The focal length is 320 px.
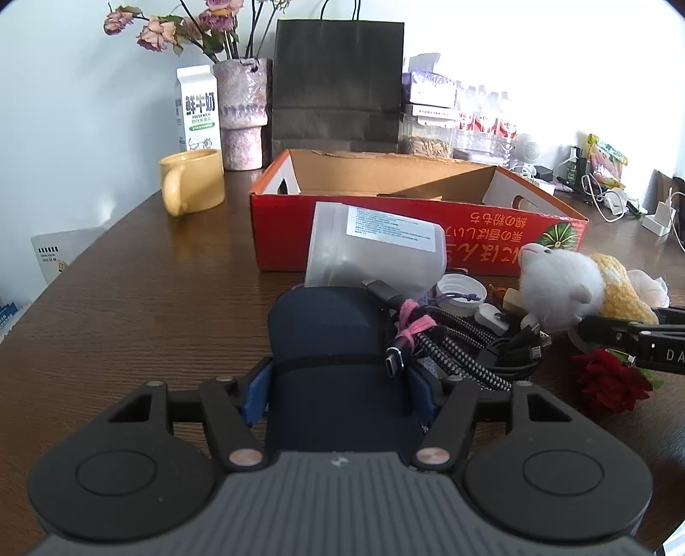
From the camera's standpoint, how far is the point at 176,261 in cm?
29.3

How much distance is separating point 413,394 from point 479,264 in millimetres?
196

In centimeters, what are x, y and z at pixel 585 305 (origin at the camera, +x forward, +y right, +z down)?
(15.7, 15.4, 1.3)

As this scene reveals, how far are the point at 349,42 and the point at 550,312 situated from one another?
0.587 m

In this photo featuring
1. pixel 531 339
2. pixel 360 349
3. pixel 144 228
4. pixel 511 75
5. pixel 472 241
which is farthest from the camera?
pixel 511 75

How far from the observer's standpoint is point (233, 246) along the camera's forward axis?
1.042 ft

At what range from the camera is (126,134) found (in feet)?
2.019

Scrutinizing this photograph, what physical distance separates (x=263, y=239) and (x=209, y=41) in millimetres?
502

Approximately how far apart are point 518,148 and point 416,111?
1.083ft

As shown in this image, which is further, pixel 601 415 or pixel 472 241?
pixel 472 241

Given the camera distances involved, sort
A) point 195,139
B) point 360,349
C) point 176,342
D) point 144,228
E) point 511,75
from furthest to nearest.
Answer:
point 511,75 > point 195,139 > point 144,228 > point 176,342 > point 360,349

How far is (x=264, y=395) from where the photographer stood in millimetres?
115

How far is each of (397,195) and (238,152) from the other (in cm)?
34.6

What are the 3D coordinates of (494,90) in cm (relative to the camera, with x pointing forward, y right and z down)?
(59.8, 36.9, -46.6)

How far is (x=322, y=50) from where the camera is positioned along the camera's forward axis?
0.491m

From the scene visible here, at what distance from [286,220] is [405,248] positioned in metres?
0.108

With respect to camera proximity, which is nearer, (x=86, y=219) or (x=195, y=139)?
(x=195, y=139)

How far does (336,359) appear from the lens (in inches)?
4.94

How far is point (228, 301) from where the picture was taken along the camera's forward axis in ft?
0.790

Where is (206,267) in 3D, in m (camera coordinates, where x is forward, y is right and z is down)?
(0.284, -0.127, -0.017)

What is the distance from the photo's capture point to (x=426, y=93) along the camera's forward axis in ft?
1.685

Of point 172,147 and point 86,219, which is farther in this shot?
point 86,219

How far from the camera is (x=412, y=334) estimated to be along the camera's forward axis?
0.144 metres
